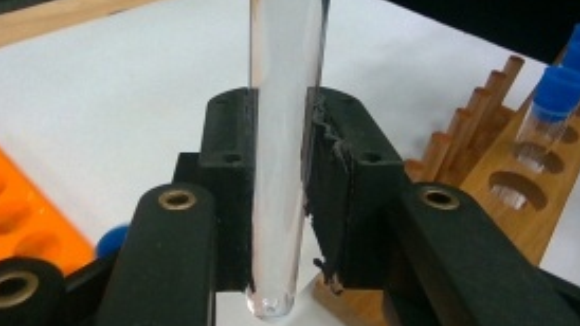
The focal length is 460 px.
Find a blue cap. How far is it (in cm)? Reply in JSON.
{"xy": [562, 85], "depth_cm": 18.0}
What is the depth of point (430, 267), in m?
0.060
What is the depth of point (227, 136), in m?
0.085
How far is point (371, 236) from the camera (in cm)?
7.8
